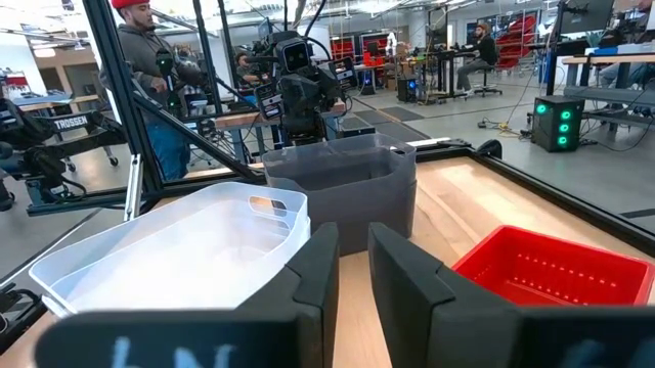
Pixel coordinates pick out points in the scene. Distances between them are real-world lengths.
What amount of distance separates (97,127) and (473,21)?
521.0 centimetres

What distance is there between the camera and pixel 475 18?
4.714m

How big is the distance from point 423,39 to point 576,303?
205.03 inches

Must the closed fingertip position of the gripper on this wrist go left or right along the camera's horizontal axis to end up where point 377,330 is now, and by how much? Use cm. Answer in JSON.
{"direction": "right", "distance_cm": 3.6}

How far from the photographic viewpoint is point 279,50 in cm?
56.1

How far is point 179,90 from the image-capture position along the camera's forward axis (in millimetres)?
2006

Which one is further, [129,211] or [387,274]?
[129,211]

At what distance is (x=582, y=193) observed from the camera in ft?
7.683

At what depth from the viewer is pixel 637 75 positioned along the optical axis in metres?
2.948

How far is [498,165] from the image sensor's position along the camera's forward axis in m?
0.645

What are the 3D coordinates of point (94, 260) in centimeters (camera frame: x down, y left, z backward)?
(6.9, 20.8, -29.3)

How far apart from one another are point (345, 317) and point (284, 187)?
0.168 metres

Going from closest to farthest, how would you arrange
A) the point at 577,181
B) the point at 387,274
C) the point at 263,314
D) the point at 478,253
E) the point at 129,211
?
the point at 263,314 → the point at 387,274 → the point at 478,253 → the point at 129,211 → the point at 577,181

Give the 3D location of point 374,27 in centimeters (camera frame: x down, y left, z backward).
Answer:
(-228.9, -67.9, -486.4)

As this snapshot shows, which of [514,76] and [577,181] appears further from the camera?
[514,76]

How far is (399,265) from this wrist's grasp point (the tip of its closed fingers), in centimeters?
3.3

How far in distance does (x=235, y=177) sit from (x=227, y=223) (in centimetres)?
40.8

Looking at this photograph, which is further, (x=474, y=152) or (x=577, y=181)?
(x=577, y=181)

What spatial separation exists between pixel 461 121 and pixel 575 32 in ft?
4.658

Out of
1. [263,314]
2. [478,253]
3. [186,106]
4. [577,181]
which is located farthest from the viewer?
[577,181]

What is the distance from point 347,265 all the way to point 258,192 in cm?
14.8

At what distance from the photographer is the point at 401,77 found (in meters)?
5.275

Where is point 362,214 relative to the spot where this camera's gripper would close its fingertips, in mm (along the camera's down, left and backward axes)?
(22, -34, -316)

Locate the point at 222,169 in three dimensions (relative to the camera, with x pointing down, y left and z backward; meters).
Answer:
(-0.035, 0.271, -0.854)

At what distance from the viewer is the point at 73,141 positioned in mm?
778

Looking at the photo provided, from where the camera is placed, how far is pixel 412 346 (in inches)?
2.86

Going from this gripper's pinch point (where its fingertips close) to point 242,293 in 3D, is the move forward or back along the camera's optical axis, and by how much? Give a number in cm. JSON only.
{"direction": "forward", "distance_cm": 15.3}
